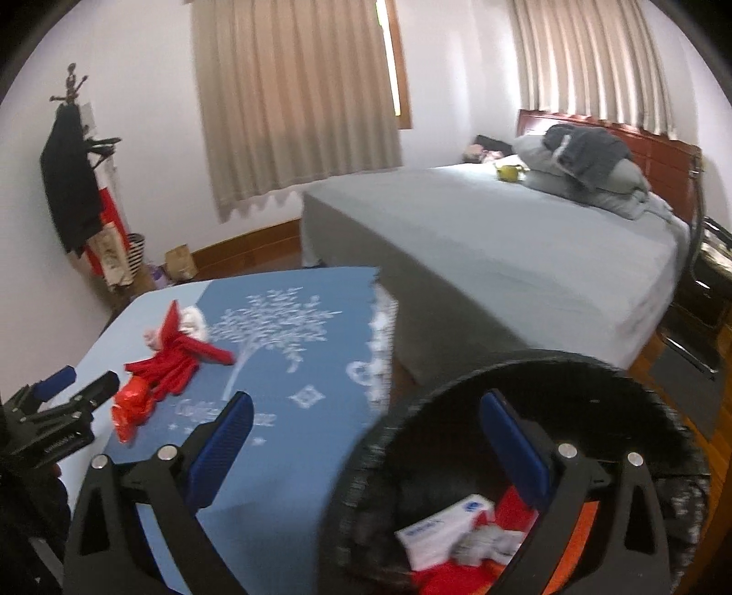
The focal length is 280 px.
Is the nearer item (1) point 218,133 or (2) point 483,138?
(1) point 218,133

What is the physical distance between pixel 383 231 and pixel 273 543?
80.5 centimetres

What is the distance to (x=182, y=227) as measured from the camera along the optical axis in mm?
1805

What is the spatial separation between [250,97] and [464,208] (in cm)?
177.4

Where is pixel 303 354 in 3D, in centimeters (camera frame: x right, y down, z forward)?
(-7.3, 4.9, 31.7)

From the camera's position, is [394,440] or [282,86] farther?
[282,86]

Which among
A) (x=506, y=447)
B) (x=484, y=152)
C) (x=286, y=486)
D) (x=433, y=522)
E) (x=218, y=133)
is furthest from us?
(x=484, y=152)

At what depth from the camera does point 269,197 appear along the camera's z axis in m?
1.999

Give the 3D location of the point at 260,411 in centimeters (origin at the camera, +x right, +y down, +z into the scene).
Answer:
(-10.6, 9.9, 25.4)

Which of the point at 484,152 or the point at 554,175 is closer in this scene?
the point at 554,175

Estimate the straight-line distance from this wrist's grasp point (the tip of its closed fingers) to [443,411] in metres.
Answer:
0.131

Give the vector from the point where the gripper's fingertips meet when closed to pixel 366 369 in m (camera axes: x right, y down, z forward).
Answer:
(-0.002, 0.025, 0.172)

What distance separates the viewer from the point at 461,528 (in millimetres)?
210

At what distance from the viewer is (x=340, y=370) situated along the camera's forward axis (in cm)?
29.3

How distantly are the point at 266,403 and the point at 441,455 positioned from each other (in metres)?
0.180

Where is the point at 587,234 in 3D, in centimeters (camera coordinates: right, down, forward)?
(68.3, -24.2, 65.0)

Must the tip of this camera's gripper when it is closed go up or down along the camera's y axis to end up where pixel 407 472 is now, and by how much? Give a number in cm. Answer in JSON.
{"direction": "down", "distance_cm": 10.5}

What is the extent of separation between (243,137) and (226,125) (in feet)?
0.555

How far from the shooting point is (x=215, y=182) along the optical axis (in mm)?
1704

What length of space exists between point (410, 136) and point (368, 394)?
2.595 m

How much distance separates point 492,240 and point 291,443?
62.5 cm

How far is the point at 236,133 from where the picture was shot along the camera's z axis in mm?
1562

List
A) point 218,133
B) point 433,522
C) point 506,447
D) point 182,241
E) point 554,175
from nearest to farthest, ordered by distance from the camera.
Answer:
1. point 506,447
2. point 433,522
3. point 554,175
4. point 218,133
5. point 182,241

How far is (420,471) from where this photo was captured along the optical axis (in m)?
0.229

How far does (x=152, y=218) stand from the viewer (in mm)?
1637

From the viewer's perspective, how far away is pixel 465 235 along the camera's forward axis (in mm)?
672

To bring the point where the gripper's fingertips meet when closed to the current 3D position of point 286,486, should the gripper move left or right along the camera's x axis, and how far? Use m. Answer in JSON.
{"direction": "left", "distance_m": 0.066}
